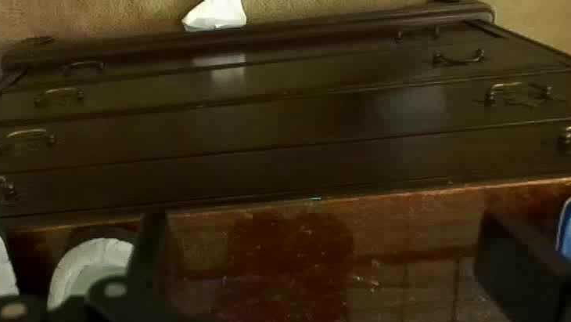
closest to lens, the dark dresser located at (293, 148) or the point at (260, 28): dark dresser located at (293, 148)
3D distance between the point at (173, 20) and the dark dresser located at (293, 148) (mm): 624
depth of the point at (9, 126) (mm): 672
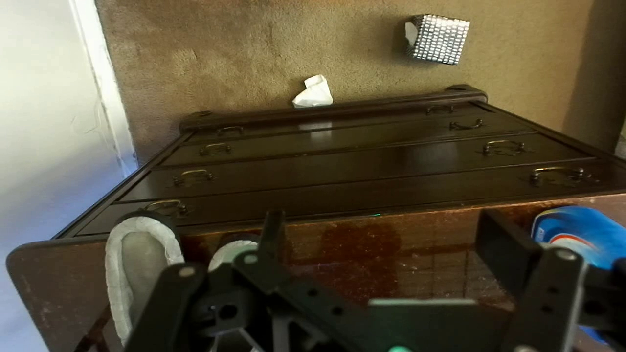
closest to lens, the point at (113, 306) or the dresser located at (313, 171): point at (113, 306)
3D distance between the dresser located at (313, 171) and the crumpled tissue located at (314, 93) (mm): 517
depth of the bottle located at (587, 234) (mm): 365
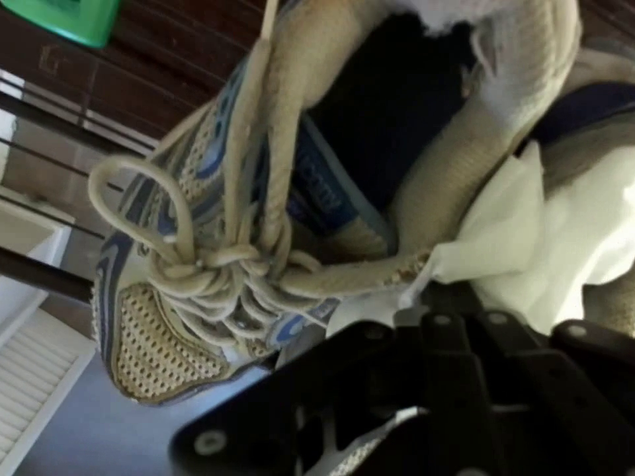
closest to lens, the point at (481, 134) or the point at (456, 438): point at (456, 438)
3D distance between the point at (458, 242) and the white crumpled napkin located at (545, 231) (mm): 26
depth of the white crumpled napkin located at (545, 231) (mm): 140
